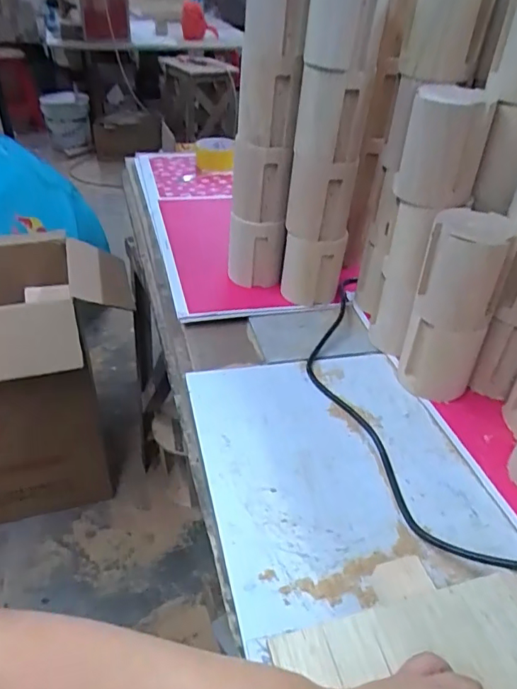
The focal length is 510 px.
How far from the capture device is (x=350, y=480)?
1.612 ft

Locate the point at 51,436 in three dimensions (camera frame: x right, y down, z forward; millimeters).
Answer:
(-418, 187, 1038)

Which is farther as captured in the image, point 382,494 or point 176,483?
point 176,483

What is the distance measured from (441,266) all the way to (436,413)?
0.169 meters

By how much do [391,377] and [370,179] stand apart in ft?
1.044

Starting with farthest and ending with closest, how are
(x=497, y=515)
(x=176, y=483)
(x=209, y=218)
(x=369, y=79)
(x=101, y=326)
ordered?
(x=101, y=326), (x=176, y=483), (x=209, y=218), (x=369, y=79), (x=497, y=515)

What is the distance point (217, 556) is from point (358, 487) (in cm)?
14.4

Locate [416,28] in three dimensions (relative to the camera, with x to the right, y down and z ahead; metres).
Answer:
(0.164, -0.328, 0.533)

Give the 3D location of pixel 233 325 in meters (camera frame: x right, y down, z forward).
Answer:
(-0.034, -0.025, 0.693)

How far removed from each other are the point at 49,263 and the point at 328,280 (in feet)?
2.237

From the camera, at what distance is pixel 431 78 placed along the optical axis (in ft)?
1.824

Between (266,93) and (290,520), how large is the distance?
1.708 ft

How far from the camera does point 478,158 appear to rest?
525 millimetres

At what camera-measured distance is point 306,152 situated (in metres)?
0.662

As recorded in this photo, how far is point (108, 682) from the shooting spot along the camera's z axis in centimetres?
24.2

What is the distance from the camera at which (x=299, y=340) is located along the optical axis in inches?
25.67

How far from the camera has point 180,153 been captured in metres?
1.323

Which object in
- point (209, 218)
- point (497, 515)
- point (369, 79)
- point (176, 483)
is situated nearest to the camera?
point (497, 515)

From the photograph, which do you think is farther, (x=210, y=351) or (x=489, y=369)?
(x=210, y=351)

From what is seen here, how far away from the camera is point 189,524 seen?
1166 mm

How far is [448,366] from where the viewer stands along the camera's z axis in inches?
22.11

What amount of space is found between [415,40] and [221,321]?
0.390 metres
